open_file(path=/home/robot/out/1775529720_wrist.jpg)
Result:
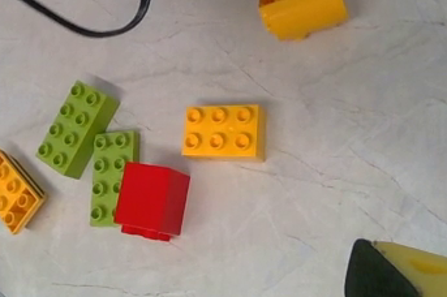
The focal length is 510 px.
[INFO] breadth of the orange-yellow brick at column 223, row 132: 33 mm.
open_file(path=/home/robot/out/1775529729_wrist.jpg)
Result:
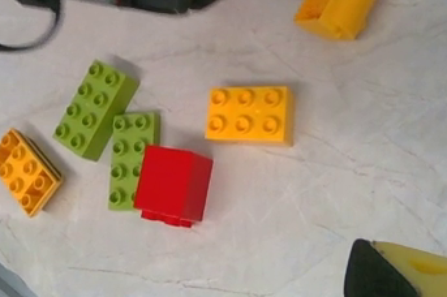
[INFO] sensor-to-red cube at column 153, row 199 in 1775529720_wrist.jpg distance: 305 mm.
